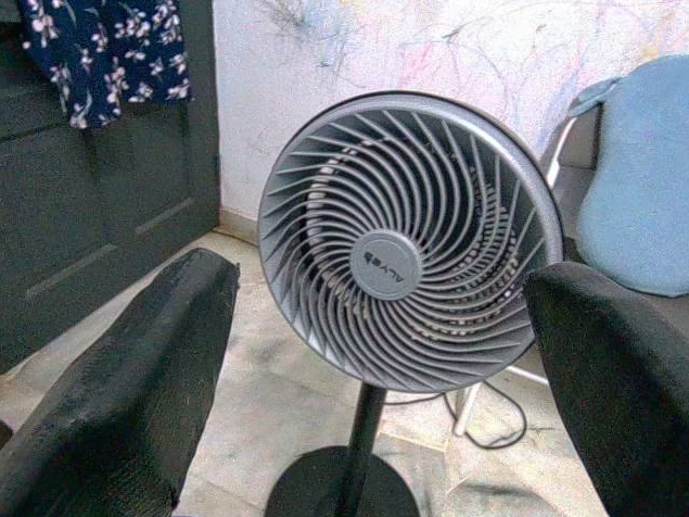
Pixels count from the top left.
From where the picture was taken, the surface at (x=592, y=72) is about 35.0 in away.
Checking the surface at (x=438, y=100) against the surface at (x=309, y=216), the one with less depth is the surface at (x=438, y=100).
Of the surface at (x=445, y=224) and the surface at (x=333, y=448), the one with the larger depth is the surface at (x=333, y=448).
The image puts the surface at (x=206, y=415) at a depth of 3.3 in.
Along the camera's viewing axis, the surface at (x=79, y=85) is 30.2 in out.
